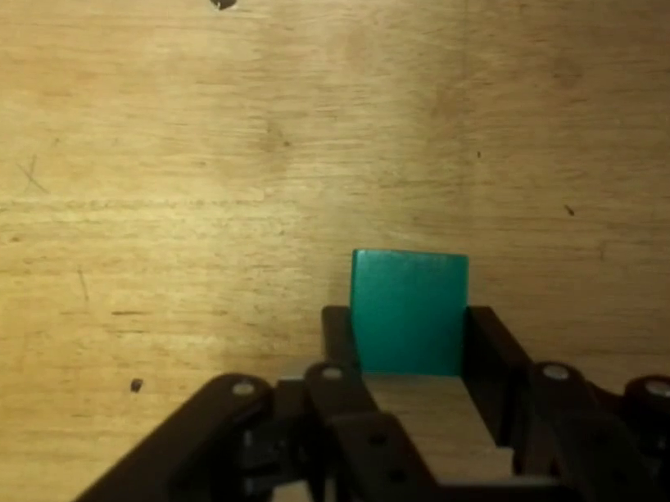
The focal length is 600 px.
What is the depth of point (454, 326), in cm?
16.4
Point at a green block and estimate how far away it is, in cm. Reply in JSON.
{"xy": [406, 282], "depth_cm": 16.5}
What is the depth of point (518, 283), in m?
0.187
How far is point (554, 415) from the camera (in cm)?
10.6
